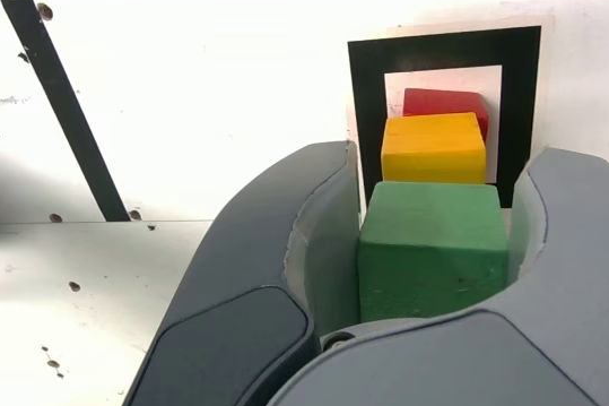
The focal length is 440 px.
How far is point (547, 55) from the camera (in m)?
0.224
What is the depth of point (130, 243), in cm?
32.2
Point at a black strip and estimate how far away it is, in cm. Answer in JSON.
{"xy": [38, 49], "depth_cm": 25.5}
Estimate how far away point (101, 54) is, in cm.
25.2
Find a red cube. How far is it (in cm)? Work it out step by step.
Pixel: (420, 101)
Edges: (405, 93), (488, 119)
Size in the image = √((488 − 405)² + (119 − 93)²) = 87 px
True size ≈ 4.7 cm
Depth = focal length × true size / size in the image = 440 × 4.7 / 87 = 23.8 cm
